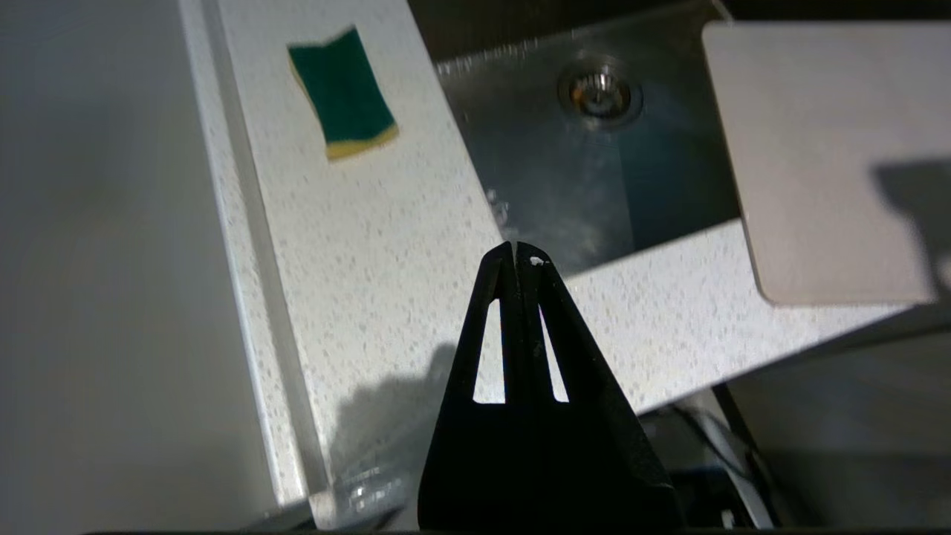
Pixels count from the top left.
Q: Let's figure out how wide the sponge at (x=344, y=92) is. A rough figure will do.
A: about 5 cm
